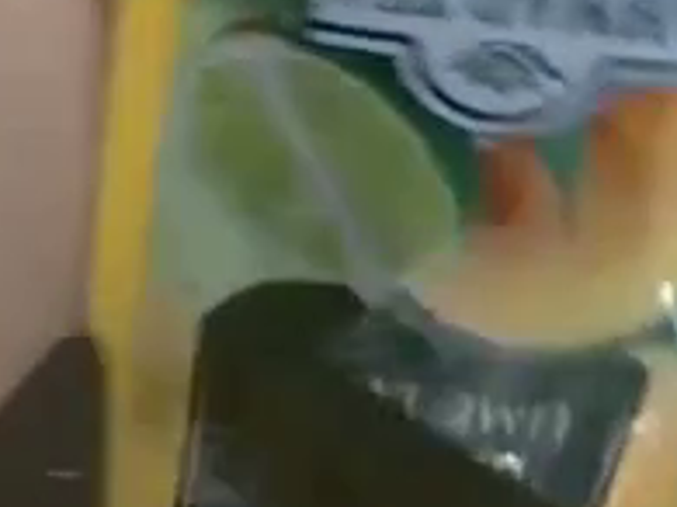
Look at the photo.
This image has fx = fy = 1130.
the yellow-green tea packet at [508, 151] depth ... 3.6 in
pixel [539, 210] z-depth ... 3.8 in
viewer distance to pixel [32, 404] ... 3.3 in
